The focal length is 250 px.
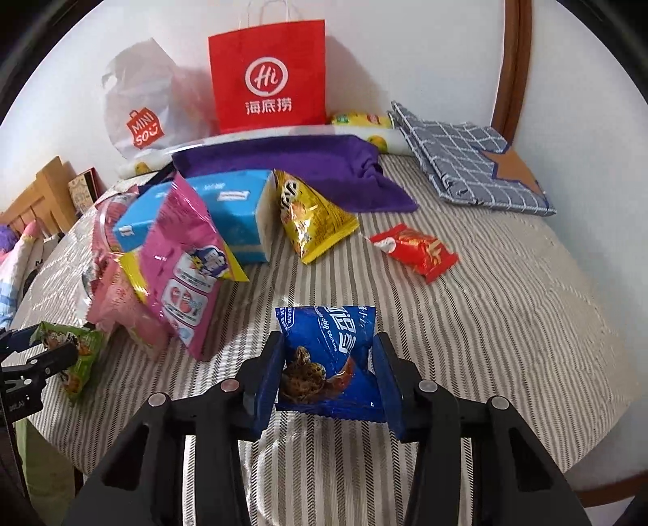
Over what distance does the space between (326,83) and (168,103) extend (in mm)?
347

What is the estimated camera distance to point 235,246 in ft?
0.636

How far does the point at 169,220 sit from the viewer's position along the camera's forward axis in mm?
137

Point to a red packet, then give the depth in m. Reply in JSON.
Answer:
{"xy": [416, 251], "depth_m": 0.195}

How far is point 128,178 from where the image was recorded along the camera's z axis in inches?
15.86

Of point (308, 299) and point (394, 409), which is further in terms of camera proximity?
point (308, 299)

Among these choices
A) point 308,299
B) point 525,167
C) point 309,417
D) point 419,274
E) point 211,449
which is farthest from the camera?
point 525,167

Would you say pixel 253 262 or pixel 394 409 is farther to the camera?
pixel 253 262

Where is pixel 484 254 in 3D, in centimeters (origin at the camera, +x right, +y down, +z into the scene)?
(16.7, -2.3, 23.0)

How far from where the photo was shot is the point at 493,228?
0.266m

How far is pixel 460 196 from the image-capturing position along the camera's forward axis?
0.279 meters

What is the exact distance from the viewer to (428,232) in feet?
0.823

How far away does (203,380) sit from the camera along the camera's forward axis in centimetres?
13.8

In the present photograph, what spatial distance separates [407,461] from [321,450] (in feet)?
0.164

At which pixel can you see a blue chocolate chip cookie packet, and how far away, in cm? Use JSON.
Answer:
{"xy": [330, 356], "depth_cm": 10.4}

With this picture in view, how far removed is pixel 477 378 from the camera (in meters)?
0.140

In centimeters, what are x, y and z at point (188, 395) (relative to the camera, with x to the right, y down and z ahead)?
(-9.2, 7.8, 13.0)

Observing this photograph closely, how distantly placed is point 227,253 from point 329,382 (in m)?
0.104

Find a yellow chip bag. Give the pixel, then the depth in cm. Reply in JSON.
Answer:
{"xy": [312, 217], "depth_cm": 21.2}

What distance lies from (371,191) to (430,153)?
0.489ft
